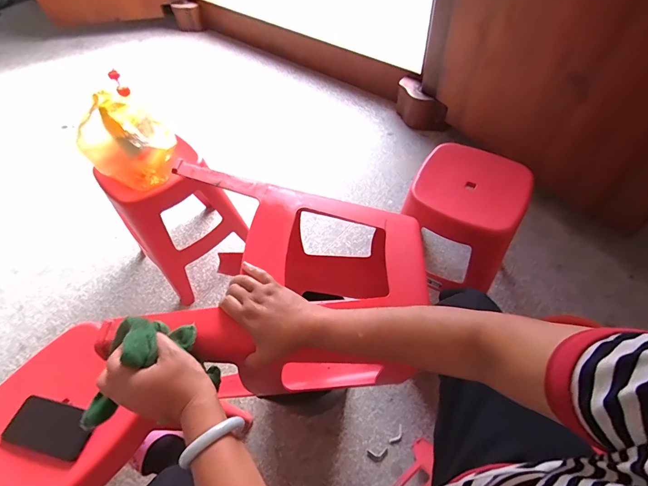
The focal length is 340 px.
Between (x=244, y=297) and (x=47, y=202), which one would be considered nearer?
(x=244, y=297)

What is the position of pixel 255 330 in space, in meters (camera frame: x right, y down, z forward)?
(-0.094, 0.120, 0.469)

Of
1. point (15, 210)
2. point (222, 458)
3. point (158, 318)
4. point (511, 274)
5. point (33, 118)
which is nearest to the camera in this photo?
point (222, 458)

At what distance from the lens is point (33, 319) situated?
4.203 ft

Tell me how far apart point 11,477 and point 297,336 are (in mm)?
583

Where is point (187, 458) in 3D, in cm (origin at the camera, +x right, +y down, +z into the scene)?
(-14.4, 22.9, 36.3)

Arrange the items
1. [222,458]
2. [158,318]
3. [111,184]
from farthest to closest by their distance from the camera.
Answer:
1. [111,184]
2. [158,318]
3. [222,458]

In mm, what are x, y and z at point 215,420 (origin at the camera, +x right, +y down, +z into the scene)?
(-121, 199, 383)

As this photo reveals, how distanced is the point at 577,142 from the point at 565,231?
41.8cm

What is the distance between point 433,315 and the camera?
38.1 cm

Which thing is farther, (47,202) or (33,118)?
(33,118)

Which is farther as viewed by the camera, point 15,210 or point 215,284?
point 15,210

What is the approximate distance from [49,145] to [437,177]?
2145 mm

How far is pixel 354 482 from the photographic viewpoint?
3.040ft

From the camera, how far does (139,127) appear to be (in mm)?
925

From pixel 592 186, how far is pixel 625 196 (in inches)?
4.13

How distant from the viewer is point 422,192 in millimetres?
913

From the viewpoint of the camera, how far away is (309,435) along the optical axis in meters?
1.003

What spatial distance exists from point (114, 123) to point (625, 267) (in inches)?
65.91

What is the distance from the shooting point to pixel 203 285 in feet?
4.348

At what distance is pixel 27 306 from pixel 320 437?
3.982 feet

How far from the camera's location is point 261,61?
98.43 inches

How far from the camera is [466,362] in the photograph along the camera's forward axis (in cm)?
34.7
